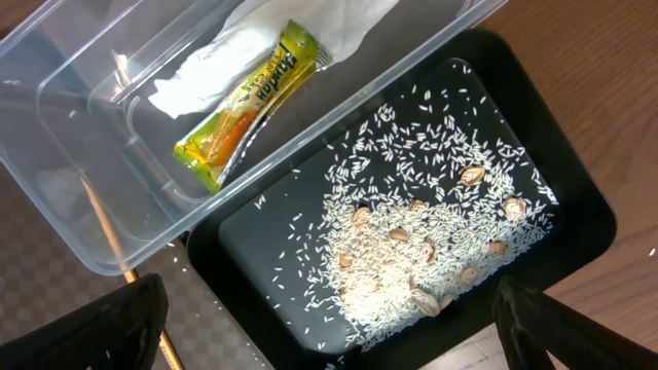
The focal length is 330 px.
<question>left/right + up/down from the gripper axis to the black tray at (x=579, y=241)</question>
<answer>19.8 cm right, 7.8 cm down</answer>
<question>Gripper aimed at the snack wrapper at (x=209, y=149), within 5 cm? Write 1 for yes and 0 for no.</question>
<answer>0</answer>
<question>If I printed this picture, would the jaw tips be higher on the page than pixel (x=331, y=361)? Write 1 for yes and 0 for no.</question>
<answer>1</answer>
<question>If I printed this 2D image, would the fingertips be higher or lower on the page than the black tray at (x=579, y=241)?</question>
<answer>lower</answer>
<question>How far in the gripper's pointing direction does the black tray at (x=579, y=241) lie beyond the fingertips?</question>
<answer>14.7 cm</answer>
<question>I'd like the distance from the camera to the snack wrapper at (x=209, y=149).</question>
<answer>25.1 cm</answer>
